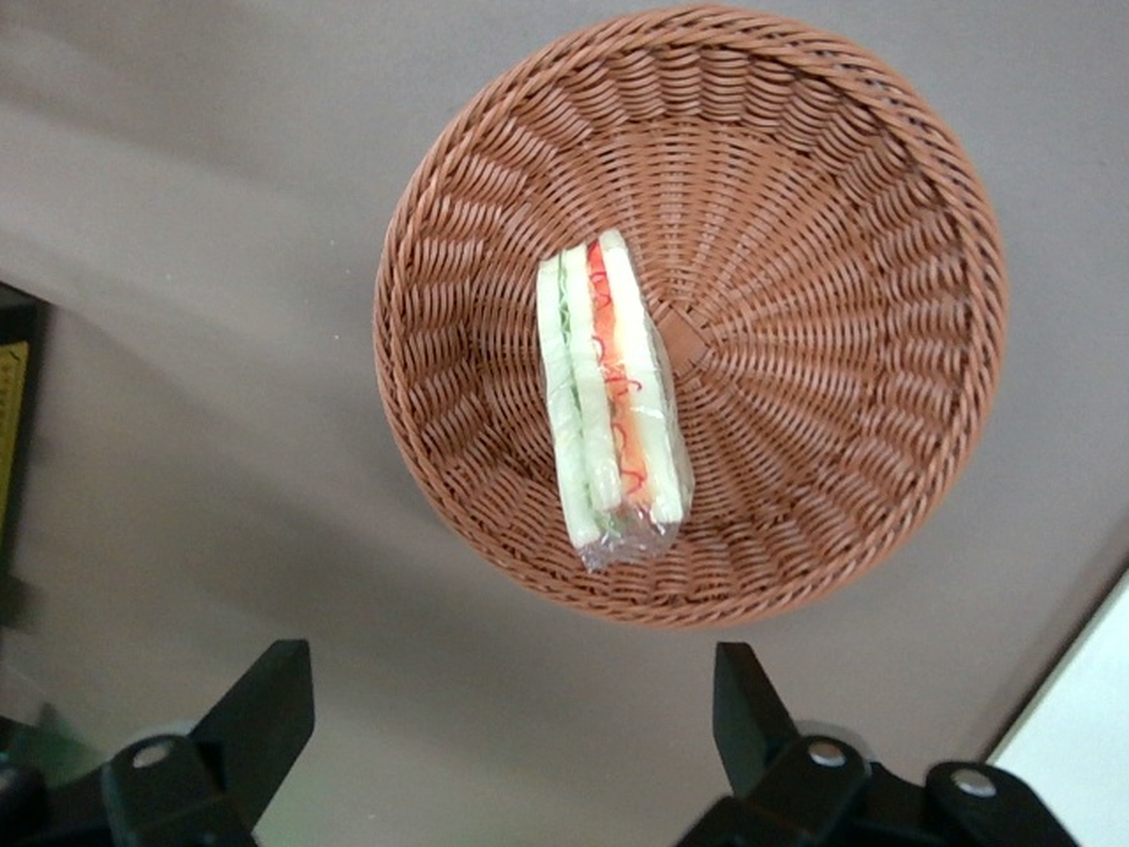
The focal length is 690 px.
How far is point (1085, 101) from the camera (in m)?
0.32
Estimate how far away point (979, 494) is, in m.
0.38
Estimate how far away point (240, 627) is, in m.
0.46
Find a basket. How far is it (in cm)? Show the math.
Position in the image: (847, 228)
Endpoints: (467, 541), (915, 93)
Size in the image = sqrt((915 - 467)^2 + (541 - 93)^2) = 634 px
Actual size: about 29.0 cm
Depth = focal length * actual size / size in the image = 690 * 29.0 / 634 = 31.6 cm
